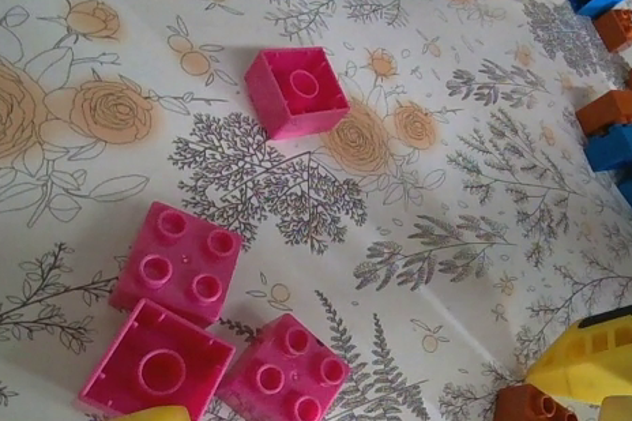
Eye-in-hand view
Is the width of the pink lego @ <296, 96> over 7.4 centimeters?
no
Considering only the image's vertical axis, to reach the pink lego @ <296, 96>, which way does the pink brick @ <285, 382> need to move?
up
